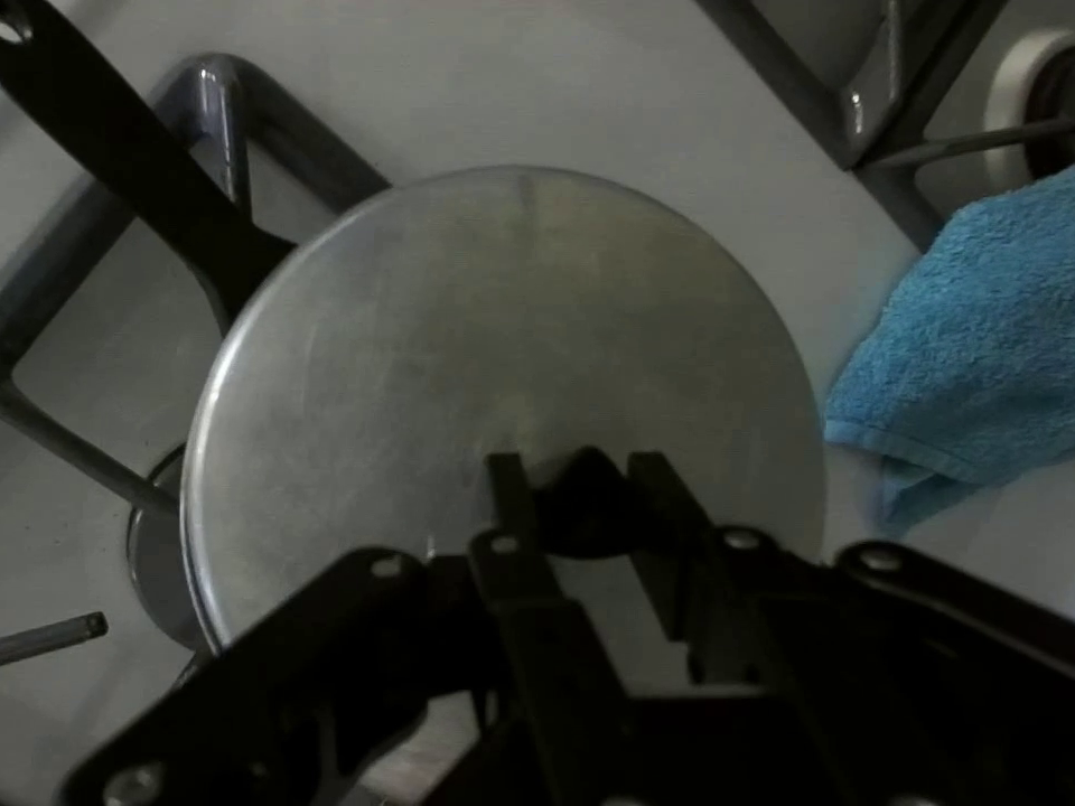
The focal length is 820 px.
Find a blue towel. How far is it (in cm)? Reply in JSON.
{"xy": [1011, 326], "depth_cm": 33.7}
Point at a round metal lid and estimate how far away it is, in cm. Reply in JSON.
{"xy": [495, 336], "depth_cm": 17.9}
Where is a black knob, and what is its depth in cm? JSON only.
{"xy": [589, 504], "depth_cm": 16.5}
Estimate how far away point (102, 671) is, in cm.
28.9
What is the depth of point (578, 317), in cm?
18.4
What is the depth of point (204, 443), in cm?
16.6
